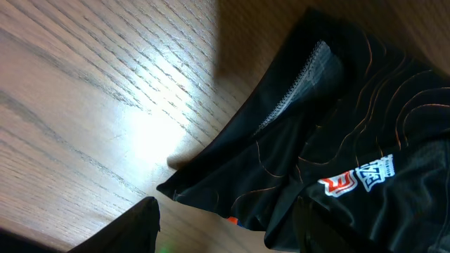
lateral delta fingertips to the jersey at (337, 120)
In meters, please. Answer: That's 0.069 m right.
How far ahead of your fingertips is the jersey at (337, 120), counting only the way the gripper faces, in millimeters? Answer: About 56 mm.
